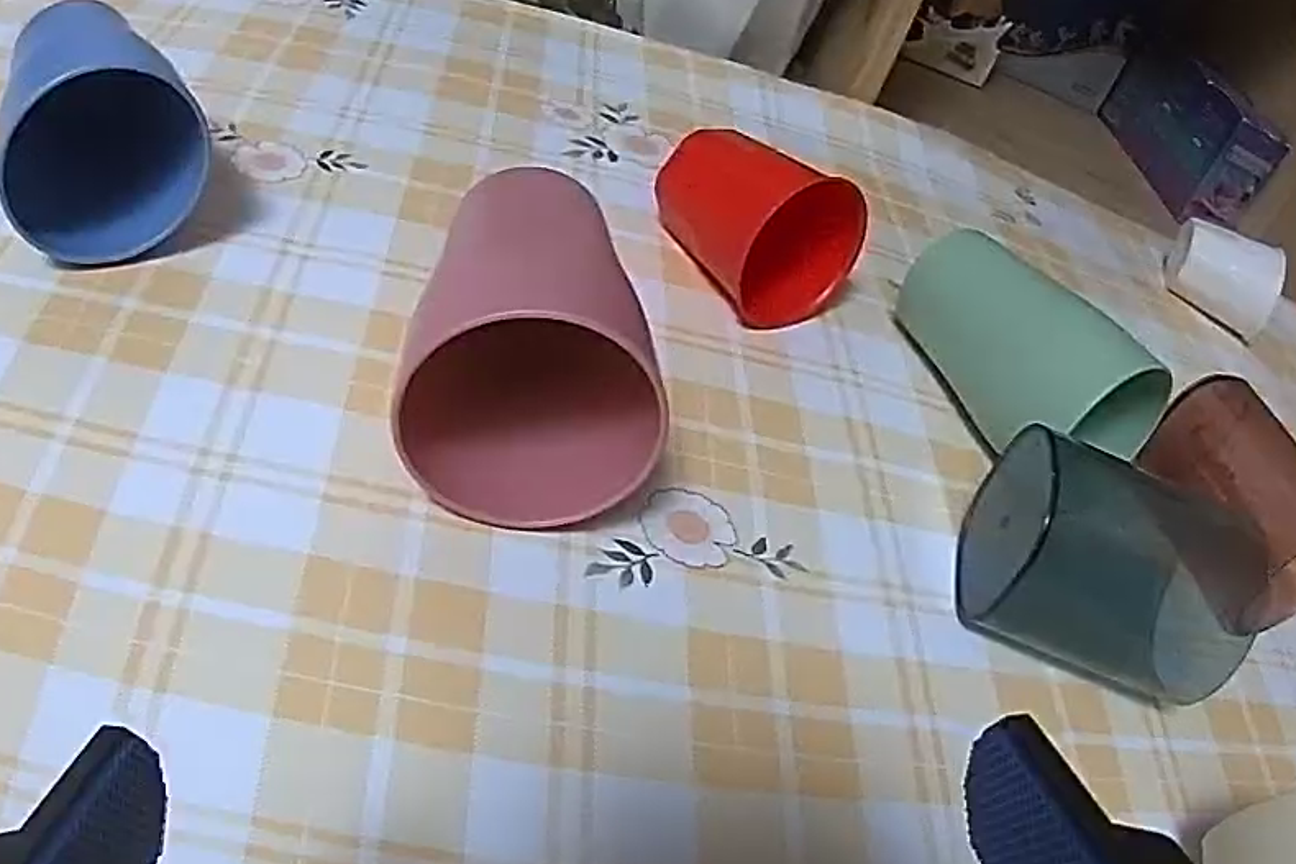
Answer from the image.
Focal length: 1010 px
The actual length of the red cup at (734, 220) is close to eight centimetres.
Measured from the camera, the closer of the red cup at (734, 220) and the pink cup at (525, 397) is the pink cup.
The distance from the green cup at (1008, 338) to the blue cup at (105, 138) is thirty-three centimetres.
